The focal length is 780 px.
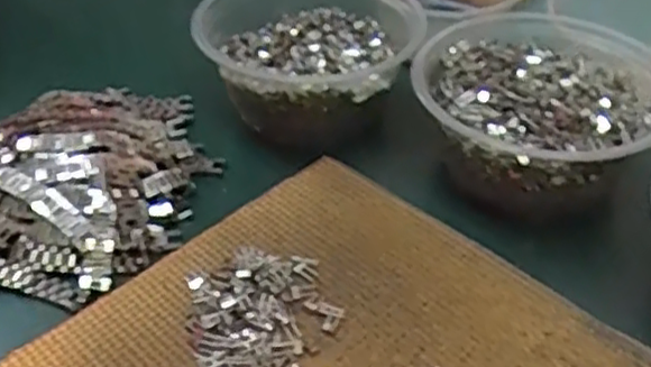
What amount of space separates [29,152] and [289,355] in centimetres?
18.7

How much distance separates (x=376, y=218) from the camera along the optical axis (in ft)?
1.326

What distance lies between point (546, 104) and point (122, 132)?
0.746 feet

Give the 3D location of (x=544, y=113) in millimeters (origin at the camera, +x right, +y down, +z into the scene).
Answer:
(108, -34, 384)

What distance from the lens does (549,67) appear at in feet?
1.356

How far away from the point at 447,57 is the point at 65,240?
22.3 cm

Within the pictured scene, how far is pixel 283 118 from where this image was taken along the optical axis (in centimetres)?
44.1

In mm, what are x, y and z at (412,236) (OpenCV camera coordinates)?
(44, 27, 394)

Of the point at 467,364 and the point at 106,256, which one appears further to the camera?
the point at 106,256

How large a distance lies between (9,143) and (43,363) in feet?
0.513

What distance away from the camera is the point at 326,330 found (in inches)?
13.73

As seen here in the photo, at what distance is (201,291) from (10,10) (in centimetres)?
34.5

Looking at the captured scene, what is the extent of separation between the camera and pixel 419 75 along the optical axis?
40.7 cm

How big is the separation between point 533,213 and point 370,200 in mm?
84

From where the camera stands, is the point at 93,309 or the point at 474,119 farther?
the point at 474,119

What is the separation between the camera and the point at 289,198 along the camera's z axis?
0.417 m

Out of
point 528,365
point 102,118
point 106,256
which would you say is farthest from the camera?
point 102,118

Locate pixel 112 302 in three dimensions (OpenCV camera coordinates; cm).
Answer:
(-9.9, 5.6, 36.4)

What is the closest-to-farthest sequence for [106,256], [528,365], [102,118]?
[528,365] → [106,256] → [102,118]

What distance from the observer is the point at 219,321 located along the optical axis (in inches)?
13.70

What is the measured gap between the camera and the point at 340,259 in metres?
0.384

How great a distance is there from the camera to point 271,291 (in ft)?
1.192

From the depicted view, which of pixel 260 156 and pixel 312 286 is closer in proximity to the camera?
pixel 312 286
